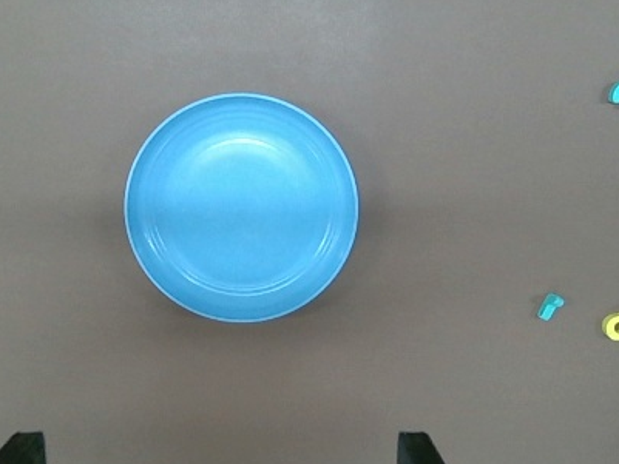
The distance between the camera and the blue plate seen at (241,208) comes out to 521 mm.
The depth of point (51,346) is 542 mm.
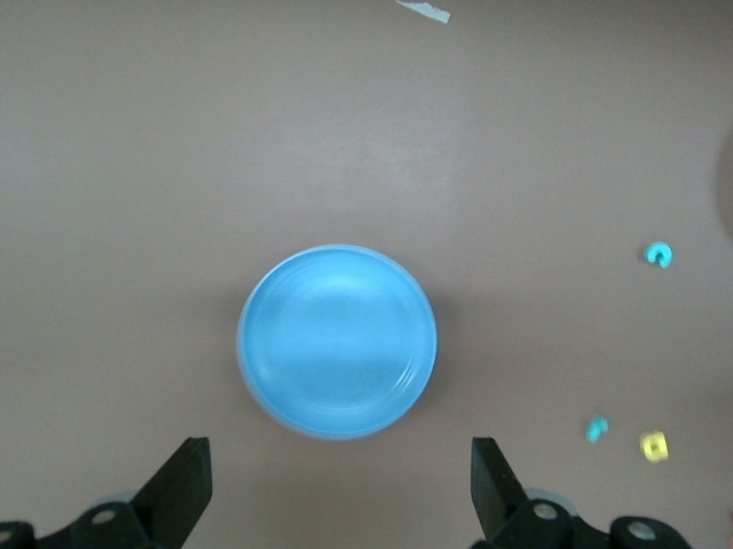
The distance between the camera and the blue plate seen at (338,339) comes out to 462 mm.
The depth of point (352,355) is 464 mm.
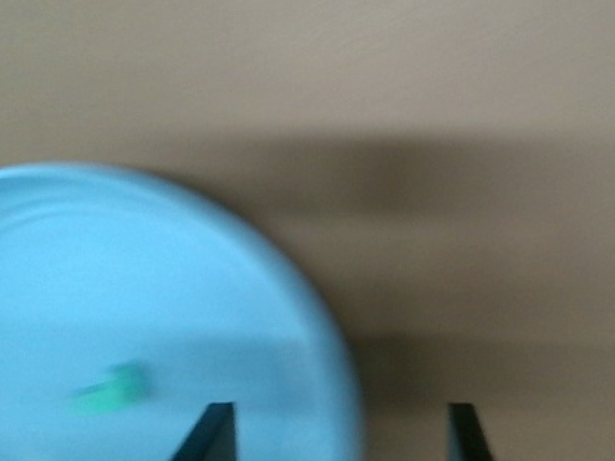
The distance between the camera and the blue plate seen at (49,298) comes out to 228 mm.
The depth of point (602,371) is 210 mm.
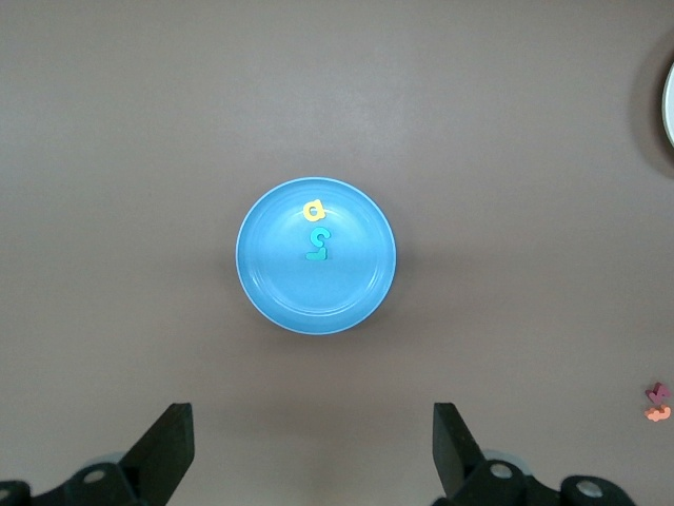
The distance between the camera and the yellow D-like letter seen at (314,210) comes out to 511 mm.
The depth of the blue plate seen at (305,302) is 531 mm.
